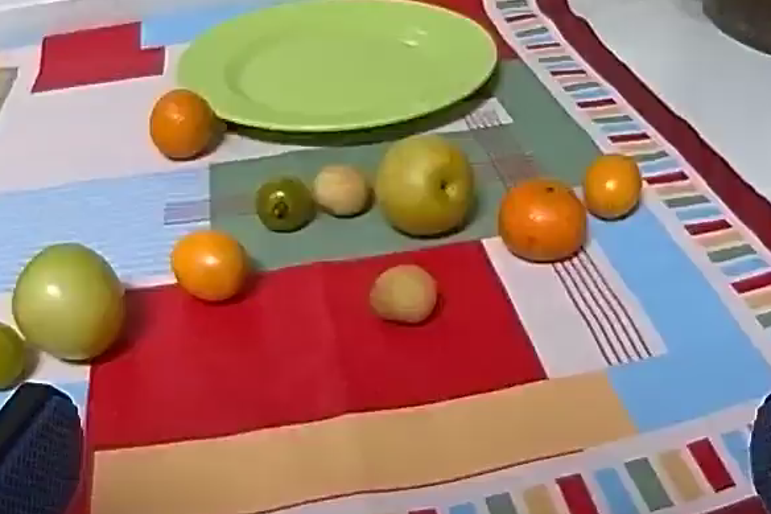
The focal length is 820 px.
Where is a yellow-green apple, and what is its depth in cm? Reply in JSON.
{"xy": [424, 185], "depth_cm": 38.4}
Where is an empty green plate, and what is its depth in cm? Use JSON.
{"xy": [338, 64], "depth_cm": 58.1}
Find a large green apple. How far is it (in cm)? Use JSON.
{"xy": [67, 301], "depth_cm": 30.7}
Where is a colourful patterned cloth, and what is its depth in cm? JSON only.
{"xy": [329, 401], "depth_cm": 31.0}
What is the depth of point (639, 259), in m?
0.39
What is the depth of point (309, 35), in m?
0.62
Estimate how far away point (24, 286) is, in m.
0.31
